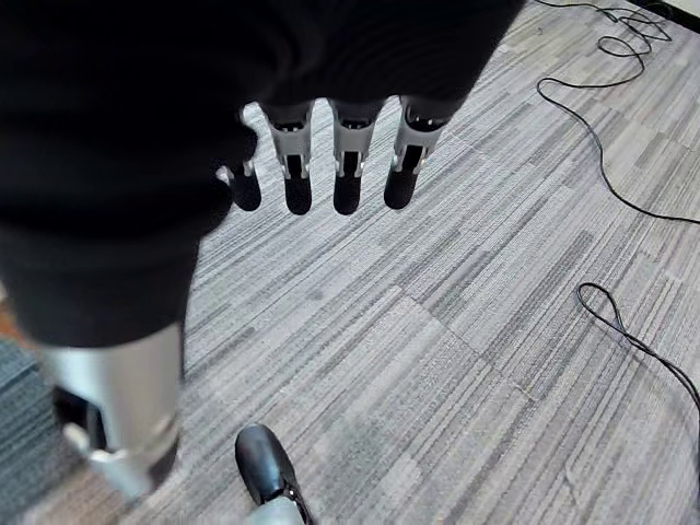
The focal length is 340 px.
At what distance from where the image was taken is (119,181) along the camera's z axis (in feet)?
0.32

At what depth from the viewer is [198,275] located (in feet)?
2.13

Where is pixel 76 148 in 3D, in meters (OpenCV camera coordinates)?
(-0.068, -0.034, 0.087)

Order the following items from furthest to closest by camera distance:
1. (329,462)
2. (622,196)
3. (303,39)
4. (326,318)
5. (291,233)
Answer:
(622,196)
(291,233)
(326,318)
(329,462)
(303,39)

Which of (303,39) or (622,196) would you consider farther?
(622,196)

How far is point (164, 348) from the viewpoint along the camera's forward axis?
0.487ft

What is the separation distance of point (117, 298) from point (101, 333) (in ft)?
0.06

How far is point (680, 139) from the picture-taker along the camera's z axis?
3.128 ft

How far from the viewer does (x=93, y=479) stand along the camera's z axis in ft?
1.59

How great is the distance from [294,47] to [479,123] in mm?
1011

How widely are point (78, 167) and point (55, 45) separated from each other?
0.03 meters

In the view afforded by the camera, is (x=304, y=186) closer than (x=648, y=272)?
Yes

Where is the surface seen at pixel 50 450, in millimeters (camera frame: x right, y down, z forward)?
(-425, 245, 497)

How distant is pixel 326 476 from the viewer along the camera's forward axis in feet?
1.66

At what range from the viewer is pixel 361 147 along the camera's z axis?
14.6 centimetres

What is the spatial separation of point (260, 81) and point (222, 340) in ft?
1.87

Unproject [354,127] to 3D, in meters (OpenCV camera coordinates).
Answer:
(0.005, -0.060, 0.132)

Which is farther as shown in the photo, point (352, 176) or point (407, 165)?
point (352, 176)

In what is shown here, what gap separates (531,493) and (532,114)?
933 mm

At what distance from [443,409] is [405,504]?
0.15 metres

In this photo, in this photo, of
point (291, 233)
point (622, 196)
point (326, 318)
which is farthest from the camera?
point (622, 196)

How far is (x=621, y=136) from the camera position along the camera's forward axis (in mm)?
938

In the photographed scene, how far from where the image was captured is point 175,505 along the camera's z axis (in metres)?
0.48
